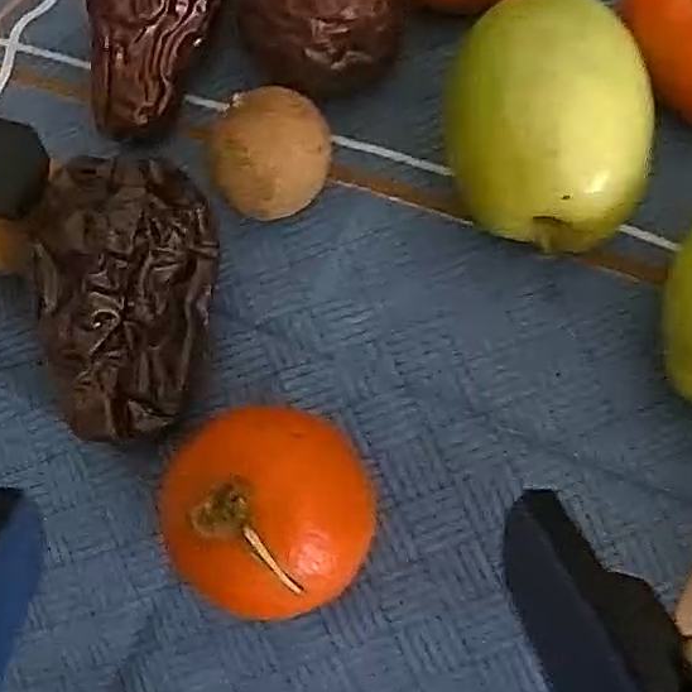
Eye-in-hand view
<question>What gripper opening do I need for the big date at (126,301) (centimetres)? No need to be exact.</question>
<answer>3cm</answer>
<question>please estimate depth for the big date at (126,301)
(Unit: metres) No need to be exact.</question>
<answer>0.14m</answer>
